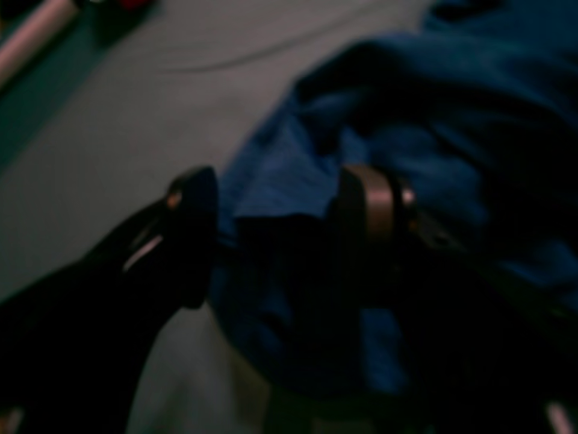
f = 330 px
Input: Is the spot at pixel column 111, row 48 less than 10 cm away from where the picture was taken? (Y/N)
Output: N
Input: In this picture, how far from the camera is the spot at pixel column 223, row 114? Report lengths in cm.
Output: 19.1
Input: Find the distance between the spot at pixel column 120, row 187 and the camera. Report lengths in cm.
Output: 20.1
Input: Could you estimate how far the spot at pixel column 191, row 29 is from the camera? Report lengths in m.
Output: 0.207
